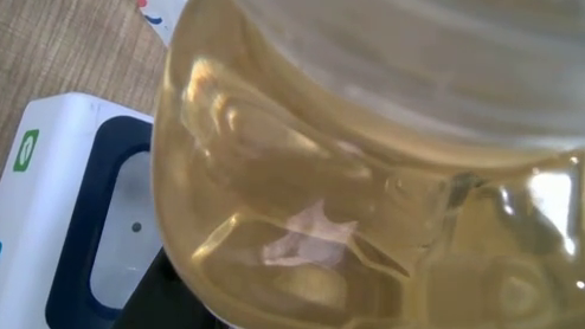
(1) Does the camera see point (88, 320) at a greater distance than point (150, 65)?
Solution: No.
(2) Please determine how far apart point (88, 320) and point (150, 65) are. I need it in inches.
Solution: Somewhere around 5.6 inches.
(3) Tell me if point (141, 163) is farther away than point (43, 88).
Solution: No.
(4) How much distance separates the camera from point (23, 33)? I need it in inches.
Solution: About 7.3 inches.
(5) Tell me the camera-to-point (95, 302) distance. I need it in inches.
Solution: Around 5.5 inches.
